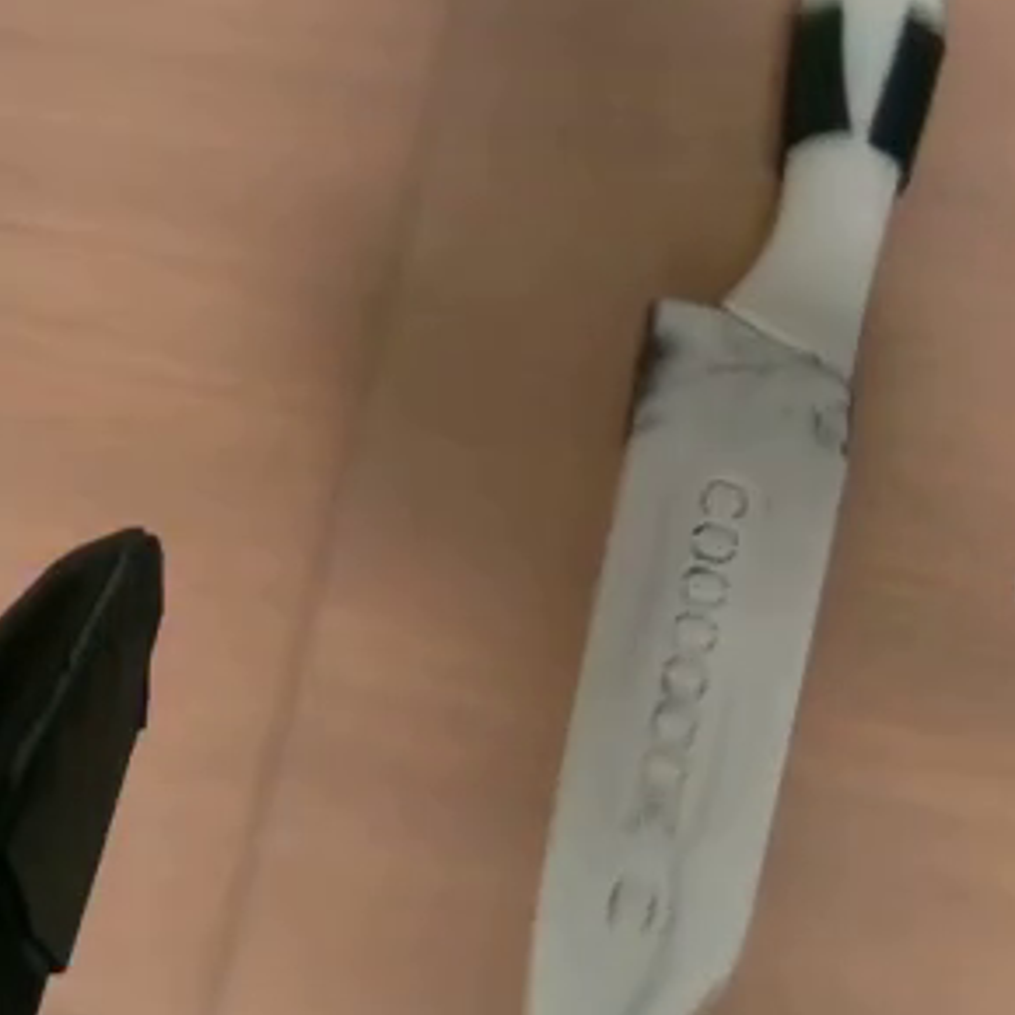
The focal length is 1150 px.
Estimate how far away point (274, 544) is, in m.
0.262
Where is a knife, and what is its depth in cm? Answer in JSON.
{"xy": [715, 659], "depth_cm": 23.9}
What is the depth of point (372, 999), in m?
0.245
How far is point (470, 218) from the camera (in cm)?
27.4
